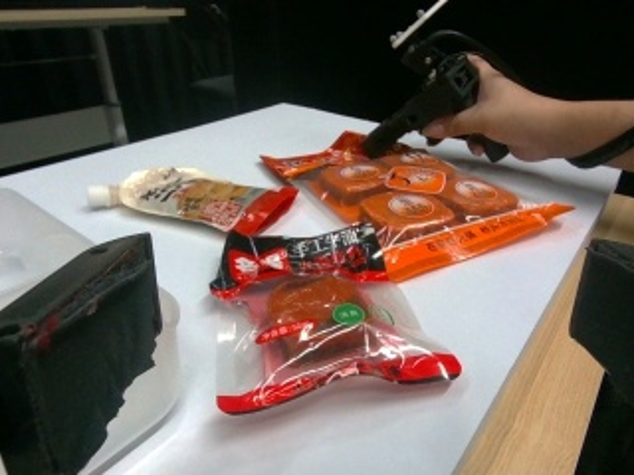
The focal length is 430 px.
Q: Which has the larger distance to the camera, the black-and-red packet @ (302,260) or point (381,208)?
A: point (381,208)
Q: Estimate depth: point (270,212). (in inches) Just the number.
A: 13.8
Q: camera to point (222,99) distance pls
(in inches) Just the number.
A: 70.7
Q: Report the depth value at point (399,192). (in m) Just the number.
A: 0.358
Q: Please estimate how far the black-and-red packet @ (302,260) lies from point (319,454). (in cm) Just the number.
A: 13.3
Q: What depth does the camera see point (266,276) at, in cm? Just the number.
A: 26.7
